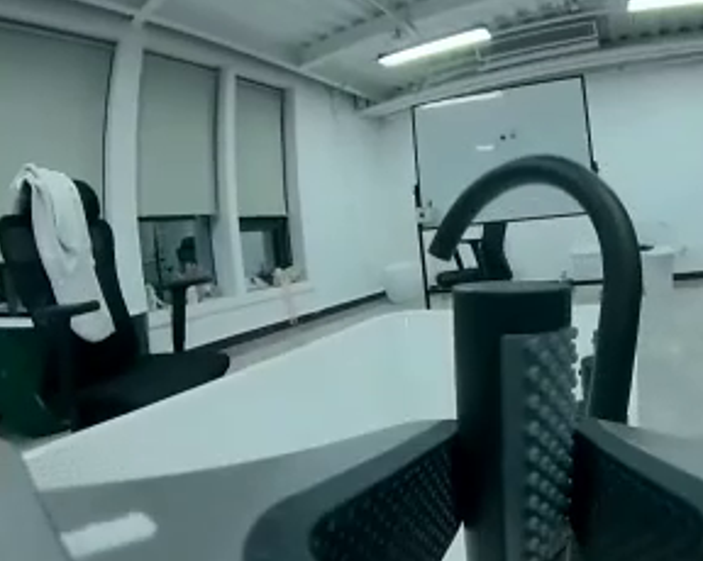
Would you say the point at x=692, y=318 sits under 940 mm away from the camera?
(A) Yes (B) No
B
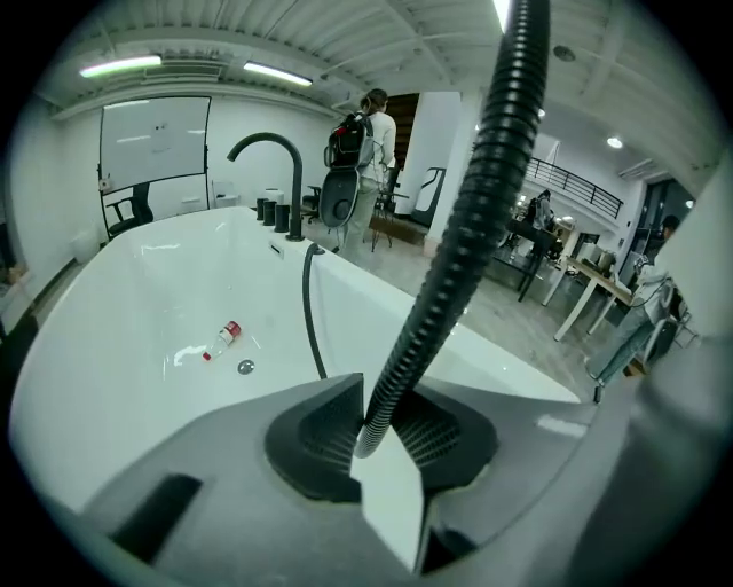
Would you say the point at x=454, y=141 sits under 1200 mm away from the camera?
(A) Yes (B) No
B
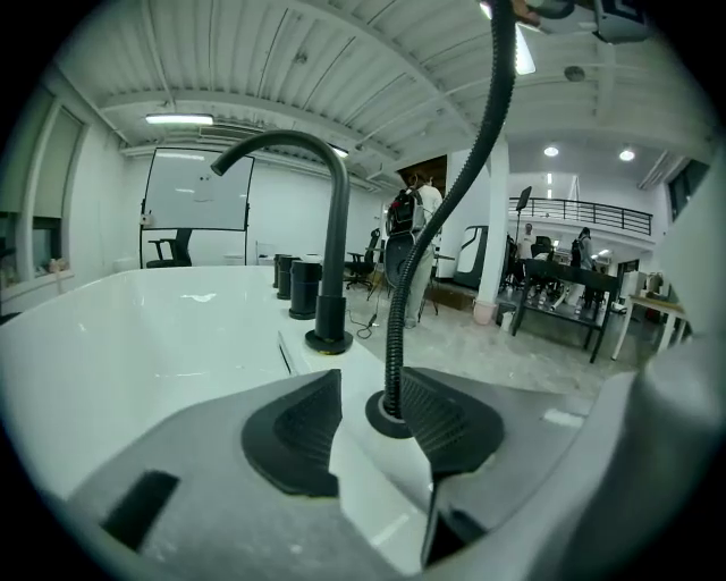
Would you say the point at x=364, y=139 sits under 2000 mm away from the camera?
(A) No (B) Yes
A
